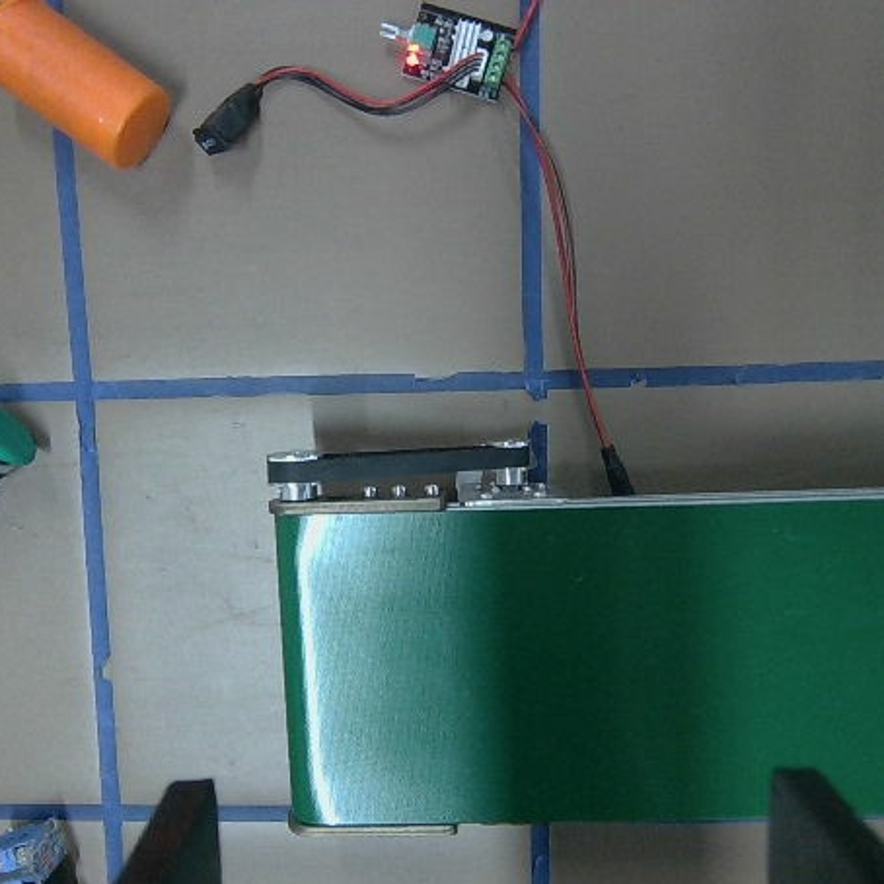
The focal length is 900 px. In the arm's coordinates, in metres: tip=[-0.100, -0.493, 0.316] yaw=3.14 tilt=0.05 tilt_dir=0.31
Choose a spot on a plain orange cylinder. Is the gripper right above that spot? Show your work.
Plain orange cylinder: pixel (57, 69)
Going straight down, the gripper lands at: (471, 530)
Offset right in the image ≈ -0.191 m
Offset up in the image ≈ 0.214 m
Image right, in the arm's axes = (cos(yaw), sin(yaw)) = (cos(3.14), sin(3.14)) = (-1.000, 0.002)
Image up, in the arm's axes = (-sin(yaw), cos(yaw)) = (-0.002, -1.000)
Move = offset right × image right + offset up × image up = -0.191 × (-1.000, 0.002) + 0.214 × (-0.002, -1.000) = (0.191, -0.214) m
Goal = tip + move = (-0.100, -0.493) + (0.191, -0.214) = (0.091, -0.707) m
Distance to move = √(0.191² + (-0.214)²) = 0.287 m
Lined up (within 0.02 m)? 0.287 ≥ 0.02, so no
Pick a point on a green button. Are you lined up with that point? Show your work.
Green button: pixel (6, 439)
Going straight down, the gripper lands at: (471, 530)
Offset right in the image ≈ -0.238 m
Offset up in the image ≈ 0.039 m
Image right, in the arm's axes = (cos(yaw), sin(yaw)) = (cos(3.14), sin(3.14)) = (-1.000, 0.002)
Image up, in the arm's axes = (-sin(yaw), cos(yaw)) = (-0.002, -1.000)
Move = offset right × image right + offset up × image up = -0.238 × (-1.000, 0.002) + 0.039 × (-0.002, -1.000) = (0.238, -0.039) m
Goal = tip + move = (-0.100, -0.493) + (0.238, -0.039) = (0.138, -0.532) m
Distance to move = √(0.238² + (-0.039)²) = 0.241 m
Lined up (within 0.02 m)? 0.241 ≥ 0.02, so no
